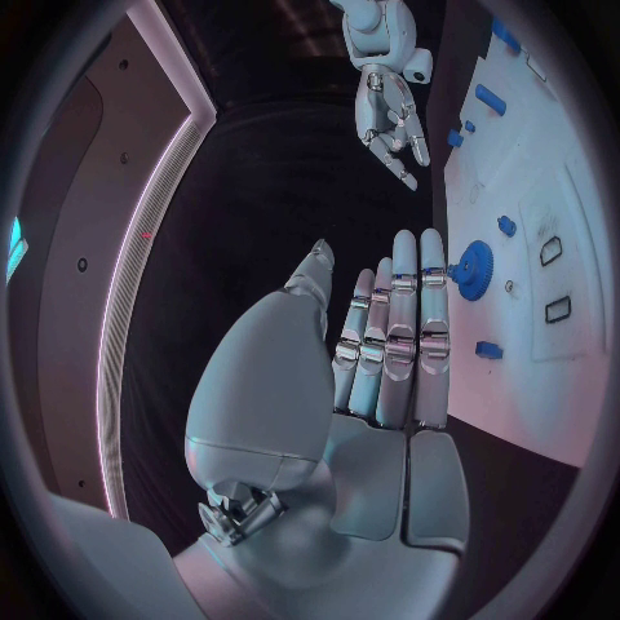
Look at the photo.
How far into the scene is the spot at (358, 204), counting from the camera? 64 cm
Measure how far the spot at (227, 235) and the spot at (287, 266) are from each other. 34 cm
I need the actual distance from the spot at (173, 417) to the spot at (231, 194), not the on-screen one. 99 cm
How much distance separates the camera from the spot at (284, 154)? 73 cm
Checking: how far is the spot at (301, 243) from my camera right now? 67 cm
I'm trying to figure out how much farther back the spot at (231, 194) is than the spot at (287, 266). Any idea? 10 cm
